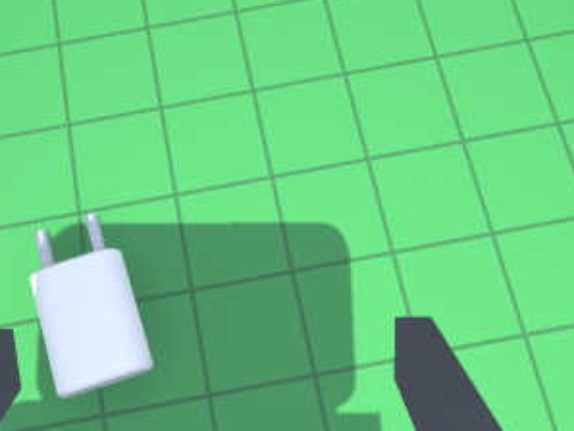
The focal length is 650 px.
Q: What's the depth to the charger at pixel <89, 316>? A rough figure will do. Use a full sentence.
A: Measured from the camera, the charger at pixel <89, 316> is 21 cm away.
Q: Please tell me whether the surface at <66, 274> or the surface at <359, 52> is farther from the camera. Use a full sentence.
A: Of the surface at <66, 274> and the surface at <359, 52>, the more remote from the camera is the surface at <359, 52>.
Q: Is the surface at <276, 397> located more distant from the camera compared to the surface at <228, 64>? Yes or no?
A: no
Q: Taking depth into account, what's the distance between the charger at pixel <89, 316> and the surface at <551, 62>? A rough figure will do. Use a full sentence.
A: Between the charger at pixel <89, 316> and the surface at <551, 62>, the distance is 20 cm.
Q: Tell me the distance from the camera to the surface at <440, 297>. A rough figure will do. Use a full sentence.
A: The depth of the surface at <440, 297> is 24 cm.
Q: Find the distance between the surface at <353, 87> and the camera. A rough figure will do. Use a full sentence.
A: Measured from the camera, the surface at <353, 87> is 26 cm away.
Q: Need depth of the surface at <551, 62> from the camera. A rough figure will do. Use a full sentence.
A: The surface at <551, 62> is at a depth of 27 cm.
